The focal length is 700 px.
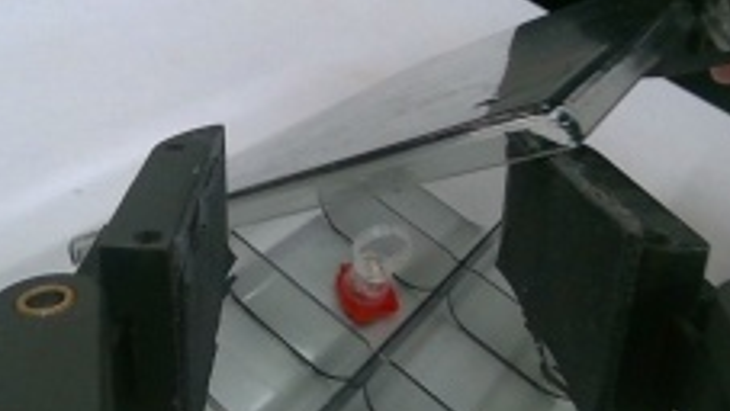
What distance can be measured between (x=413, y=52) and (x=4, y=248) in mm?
274

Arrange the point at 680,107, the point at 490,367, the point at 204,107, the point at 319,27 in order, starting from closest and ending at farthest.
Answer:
the point at 490,367 < the point at 204,107 < the point at 319,27 < the point at 680,107

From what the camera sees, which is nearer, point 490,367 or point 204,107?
point 490,367

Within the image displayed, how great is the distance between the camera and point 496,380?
251 mm

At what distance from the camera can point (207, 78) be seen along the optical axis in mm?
322

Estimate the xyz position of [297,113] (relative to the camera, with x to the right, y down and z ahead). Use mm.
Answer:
(-33, -44, 329)

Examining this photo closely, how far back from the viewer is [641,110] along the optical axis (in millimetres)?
471

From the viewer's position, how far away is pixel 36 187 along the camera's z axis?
23.5cm

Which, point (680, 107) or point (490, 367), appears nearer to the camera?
point (490, 367)

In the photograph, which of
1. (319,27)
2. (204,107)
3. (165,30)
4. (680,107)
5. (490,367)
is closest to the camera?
(490,367)

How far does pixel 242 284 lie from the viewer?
23.7 centimetres

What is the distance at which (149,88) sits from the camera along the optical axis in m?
0.302

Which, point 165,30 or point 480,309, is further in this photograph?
point 165,30

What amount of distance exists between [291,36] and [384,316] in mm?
193

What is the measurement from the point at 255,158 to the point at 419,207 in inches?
2.90

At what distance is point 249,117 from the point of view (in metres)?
0.313

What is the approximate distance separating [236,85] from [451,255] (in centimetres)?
13.0

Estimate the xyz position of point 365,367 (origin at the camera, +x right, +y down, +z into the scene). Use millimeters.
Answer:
(-1, 53, 232)

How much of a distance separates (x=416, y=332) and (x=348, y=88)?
15.5cm

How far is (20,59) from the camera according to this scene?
0.283 m

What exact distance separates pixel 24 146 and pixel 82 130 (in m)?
0.024

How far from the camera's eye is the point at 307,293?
0.809ft

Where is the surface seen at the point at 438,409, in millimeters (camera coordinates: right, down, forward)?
(23, 66, 232)
